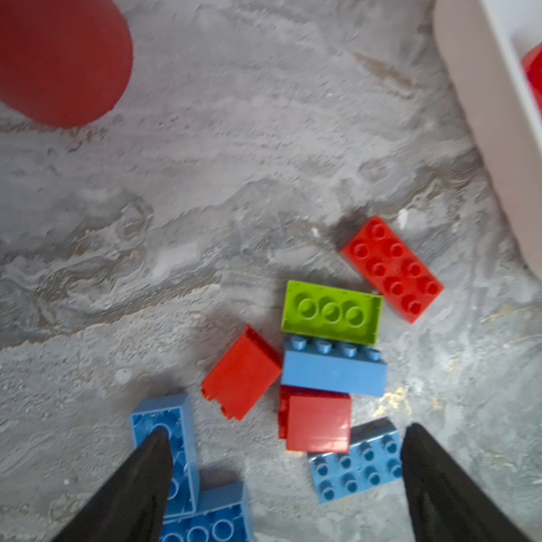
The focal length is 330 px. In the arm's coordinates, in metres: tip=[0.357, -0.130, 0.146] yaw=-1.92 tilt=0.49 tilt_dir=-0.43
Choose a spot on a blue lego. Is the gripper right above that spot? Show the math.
Blue lego: at (339, 367)
Spot straight below the gripper: (274, 345)
Gap right in the picture ≈ 0.038 m
Gap up in the picture ≈ -0.008 m
Picture right, in the arm's axes = (cos(yaw), sin(yaw)) = (cos(-1.92), sin(-1.92)) = (-0.342, -0.940)
Picture up, in the arm's axes = (-sin(yaw), cos(yaw)) = (0.940, -0.342)
Move = gap right * picture right + gap up * picture up = 0.038 * (-0.342, -0.940) + (-0.008) * (0.940, -0.342) = (-0.021, -0.033) m
New position = tip + move = (0.357, -0.130) + (-0.021, -0.033) = (0.336, -0.163) m
Length of the move = sqrt((-0.021)^2 + (-0.033)^2) = 0.039 m
Lined up (within 0.02 m)? 0.039 >= 0.02, so no
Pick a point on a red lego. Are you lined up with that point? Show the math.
Red lego: at (248, 369)
Spot straight below the gripper: (274, 345)
Gap right in the picture ≈ -0.017 m
Gap up in the picture ≈ -0.008 m
Picture right, in the arm's axes = (cos(yaw), sin(yaw)) = (cos(-1.92), sin(-1.92)) = (-0.342, -0.940)
Picture up, in the arm's axes = (-sin(yaw), cos(yaw)) = (0.940, -0.342)
Move = gap right * picture right + gap up * picture up = -0.017 * (-0.342, -0.940) + (-0.008) * (0.940, -0.342) = (-0.002, 0.019) m
New position = tip + move = (0.357, -0.130) + (-0.002, 0.019) = (0.355, -0.111) m
Length of the move = sqrt((-0.002)^2 + 0.019^2) = 0.019 m
Lined up (within 0.02 m)? 0.019 < 0.02, so yes
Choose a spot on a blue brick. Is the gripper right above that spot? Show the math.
Blue brick: at (166, 412)
Spot straight below the gripper: (274, 345)
Gap right in the picture ≈ -0.068 m
Gap up in the picture ≈ -0.035 m
Picture right, in the arm's axes = (cos(yaw), sin(yaw)) = (cos(-1.92), sin(-1.92)) = (-0.342, -0.940)
Picture up, in the arm's axes = (-sin(yaw), cos(yaw)) = (0.940, -0.342)
Move = gap right * picture right + gap up * picture up = -0.068 * (-0.342, -0.940) + (-0.035) * (0.940, -0.342) = (-0.010, 0.076) m
New position = tip + move = (0.357, -0.130) + (-0.010, 0.076) = (0.347, -0.054) m
Length of the move = sqrt((-0.010)^2 + 0.076^2) = 0.077 m
Lined up (within 0.02 m)? 0.077 >= 0.02, so no
